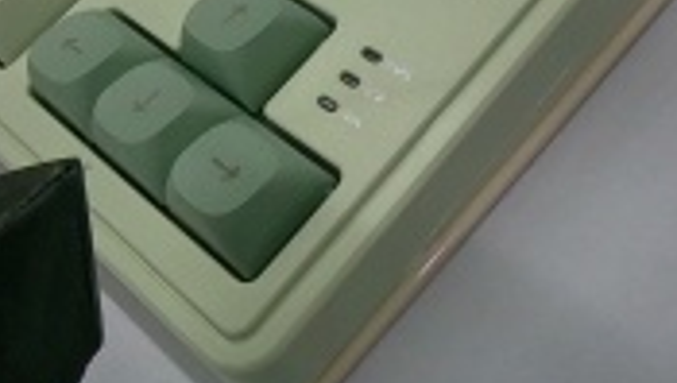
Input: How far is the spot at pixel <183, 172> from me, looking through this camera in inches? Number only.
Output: 4.6
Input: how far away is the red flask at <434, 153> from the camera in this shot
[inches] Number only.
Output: no red flask in view
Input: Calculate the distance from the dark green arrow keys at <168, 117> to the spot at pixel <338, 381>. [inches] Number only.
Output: 1.8
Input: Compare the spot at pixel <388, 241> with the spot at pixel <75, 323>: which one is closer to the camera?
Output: spot at pixel <75, 323>
